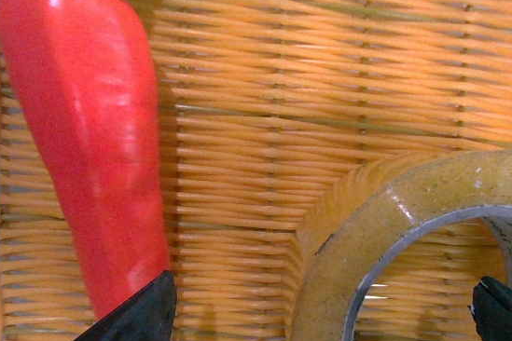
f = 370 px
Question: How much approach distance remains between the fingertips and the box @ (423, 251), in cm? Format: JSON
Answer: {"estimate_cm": null}

Question: With a tolerance of 5 cm, is the gripper pointed at the tape @ (409, 195)? Format: JSON
Answer: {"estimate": true}

